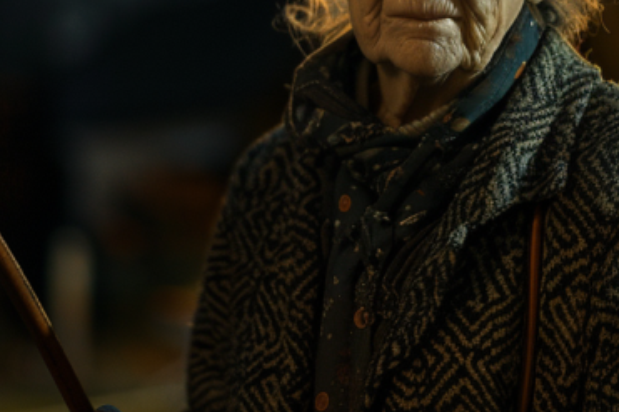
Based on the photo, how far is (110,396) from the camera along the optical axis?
11.6m

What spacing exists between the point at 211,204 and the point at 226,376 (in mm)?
17351

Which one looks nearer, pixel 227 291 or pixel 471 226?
pixel 471 226

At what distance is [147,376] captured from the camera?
1361cm

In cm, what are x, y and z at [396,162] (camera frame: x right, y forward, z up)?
(14, 197, 7)

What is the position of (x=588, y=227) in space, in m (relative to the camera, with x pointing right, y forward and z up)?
(0.41, 1.78, -0.03)

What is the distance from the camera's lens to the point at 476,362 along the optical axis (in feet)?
5.91

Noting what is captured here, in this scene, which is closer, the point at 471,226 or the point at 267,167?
the point at 471,226

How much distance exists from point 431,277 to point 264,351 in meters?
0.36

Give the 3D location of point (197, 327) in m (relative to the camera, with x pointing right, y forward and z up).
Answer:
(-0.21, 2.29, -0.23)

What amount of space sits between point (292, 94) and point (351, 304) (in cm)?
43

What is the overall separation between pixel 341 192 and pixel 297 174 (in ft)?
0.43

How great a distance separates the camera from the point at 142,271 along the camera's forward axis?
17.5 m

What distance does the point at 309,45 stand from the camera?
277 centimetres

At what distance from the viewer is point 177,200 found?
2000cm

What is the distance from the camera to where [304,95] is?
2.13 m

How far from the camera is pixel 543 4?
2.13 meters

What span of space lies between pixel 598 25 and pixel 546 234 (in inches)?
37.7

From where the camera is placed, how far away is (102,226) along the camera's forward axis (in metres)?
20.4

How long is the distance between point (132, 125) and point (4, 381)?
68.5ft
